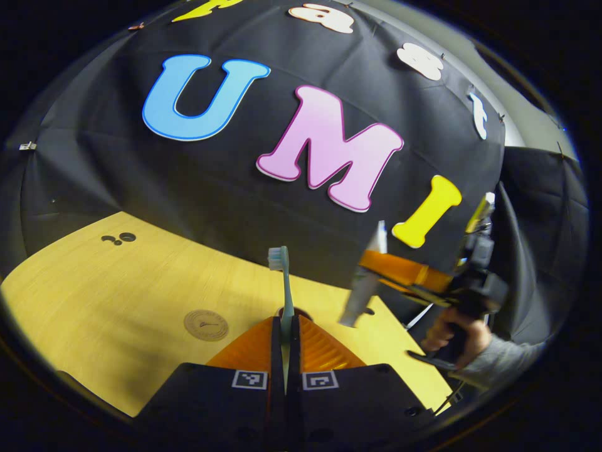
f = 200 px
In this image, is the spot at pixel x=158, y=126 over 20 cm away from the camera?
yes
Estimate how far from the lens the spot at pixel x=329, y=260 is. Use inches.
About 26.5 in.
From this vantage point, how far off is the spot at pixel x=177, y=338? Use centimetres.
About 26.1 cm from the camera.
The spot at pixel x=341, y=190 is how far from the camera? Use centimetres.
55.1 cm from the camera.
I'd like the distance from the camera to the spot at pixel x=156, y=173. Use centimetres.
Its depth is about 46.8 cm.
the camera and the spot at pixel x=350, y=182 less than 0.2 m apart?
no
